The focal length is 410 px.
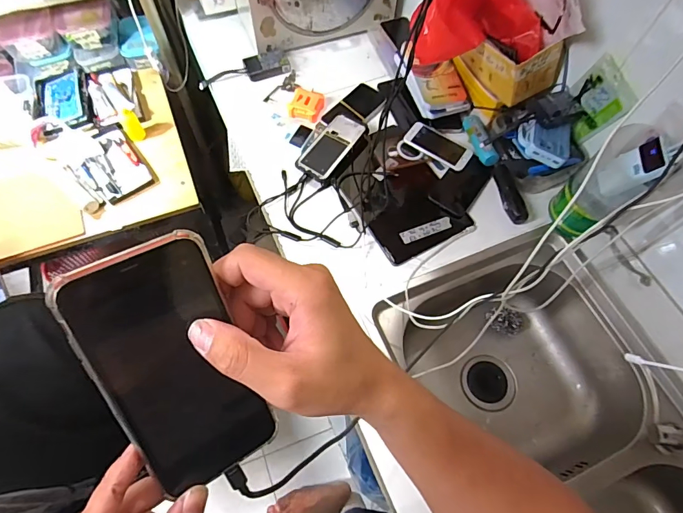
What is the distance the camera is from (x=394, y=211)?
114.0cm

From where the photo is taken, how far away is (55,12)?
3.070 ft

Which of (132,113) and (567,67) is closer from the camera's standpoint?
(567,67)

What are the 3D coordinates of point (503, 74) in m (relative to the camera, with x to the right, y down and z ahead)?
(0.277, -0.310, 0.699)

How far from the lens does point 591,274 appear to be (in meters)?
0.708

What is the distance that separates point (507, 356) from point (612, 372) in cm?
17.4

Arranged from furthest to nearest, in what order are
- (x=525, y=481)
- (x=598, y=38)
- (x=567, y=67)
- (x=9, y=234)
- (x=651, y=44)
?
1. (x=9, y=234)
2. (x=567, y=67)
3. (x=598, y=38)
4. (x=651, y=44)
5. (x=525, y=481)

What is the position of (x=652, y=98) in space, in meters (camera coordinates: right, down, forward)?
(0.458, -0.233, 0.605)

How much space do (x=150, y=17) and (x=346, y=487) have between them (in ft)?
4.319

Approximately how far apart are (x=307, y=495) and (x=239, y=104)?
3.474 ft

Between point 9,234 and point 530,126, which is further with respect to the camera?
point 9,234

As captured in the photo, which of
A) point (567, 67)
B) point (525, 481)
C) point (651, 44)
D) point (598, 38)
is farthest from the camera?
point (567, 67)

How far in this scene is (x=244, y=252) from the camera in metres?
0.237

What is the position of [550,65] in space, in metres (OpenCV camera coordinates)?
(0.352, -0.321, 0.690)

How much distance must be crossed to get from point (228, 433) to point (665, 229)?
72.9 cm

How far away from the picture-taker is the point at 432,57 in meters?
0.684

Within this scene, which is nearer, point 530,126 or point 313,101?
point 530,126

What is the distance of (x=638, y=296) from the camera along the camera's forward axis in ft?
2.307

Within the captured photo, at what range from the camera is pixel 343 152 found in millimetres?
788

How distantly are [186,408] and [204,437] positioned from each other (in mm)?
22

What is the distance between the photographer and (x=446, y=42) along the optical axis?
674mm

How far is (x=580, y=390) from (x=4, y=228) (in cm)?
115.6

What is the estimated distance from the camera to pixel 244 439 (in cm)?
26.5
